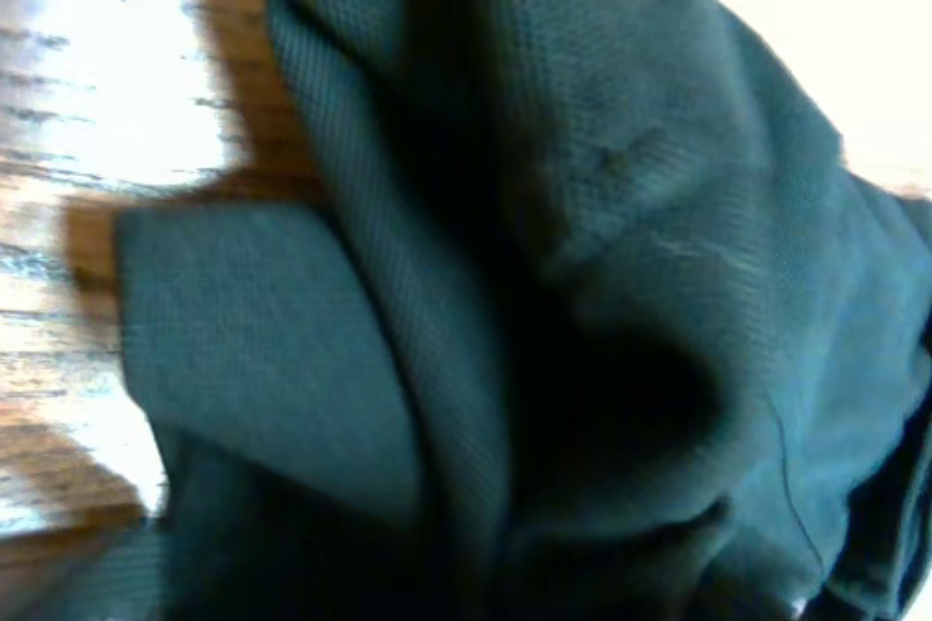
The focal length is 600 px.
does the gripper's pointing line pass within 2.3 centimetres of the black fabric seen at (529, 387)
Return a boolean.
false

Give me the depth of the black fabric seen at (529, 387).
approximately 8.7 centimetres

